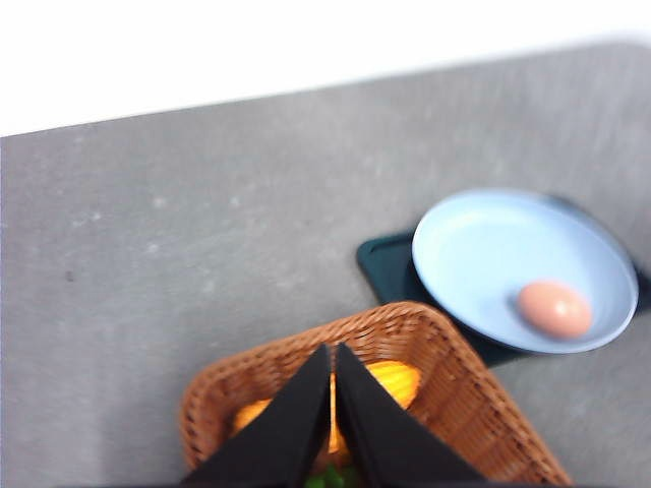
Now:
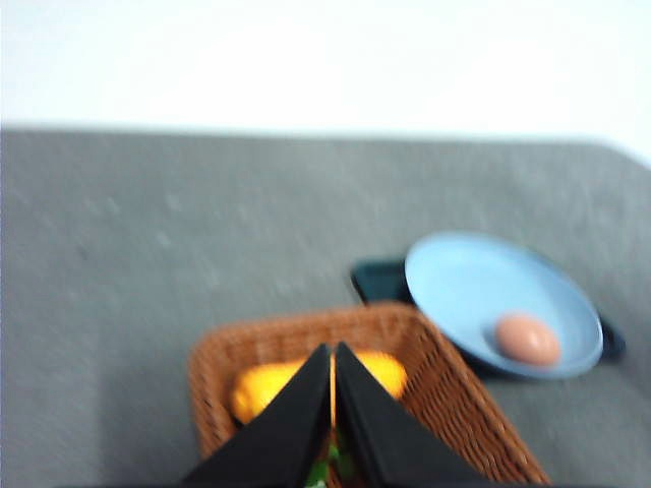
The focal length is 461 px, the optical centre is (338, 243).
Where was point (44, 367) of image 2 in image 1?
[45, 416]
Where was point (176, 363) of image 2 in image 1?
[178, 391]
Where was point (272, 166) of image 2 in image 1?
[259, 135]
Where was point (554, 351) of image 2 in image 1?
[583, 319]
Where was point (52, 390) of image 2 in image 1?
[56, 442]
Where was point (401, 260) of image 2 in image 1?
[409, 231]
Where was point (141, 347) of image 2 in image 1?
[141, 377]
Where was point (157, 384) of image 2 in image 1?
[161, 419]
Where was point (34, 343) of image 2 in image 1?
[32, 390]
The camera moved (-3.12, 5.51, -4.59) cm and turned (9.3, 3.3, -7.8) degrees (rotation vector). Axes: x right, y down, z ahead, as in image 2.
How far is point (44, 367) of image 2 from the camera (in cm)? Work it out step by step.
In image 1: (45, 416)
Lens distortion: small
With the camera's turn undone = (45, 416) rotated by (-9.3, -3.3, 7.8) degrees = (-47, 467)
Shift in y = 467 − 367 = 100 px
Pixels from centre = 467 − 243 = 224 px
Depth = (focal length × move down − pixels from centre × move ahead) ÷ shift = (461 × 5.51 − 224 × (-4.59)) ÷ 100 = (2540.11 − (-1028.16)) ÷ 100 = 3568.27 ÷ 100 = 35.7 cm
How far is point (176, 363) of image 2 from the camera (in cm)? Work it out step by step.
In image 1: (178, 391)
Lens distortion: small
With the camera's turn undone = (178, 391) rotated by (-9.3, -3.3, 7.8) degrees = (110, 456)
Shift in y = 456 − 363 = 93 px
Pixels from centre = 456 − 243 = 213 px
Depth = (focal length × move down − pixels from centre × move ahead) ÷ shift = (461 × 5.51 − 213 × (-4.59)) ÷ 93 = (2540.11 − (-977.67)) ÷ 93 = 3517.78 ÷ 93 = 37.8 cm
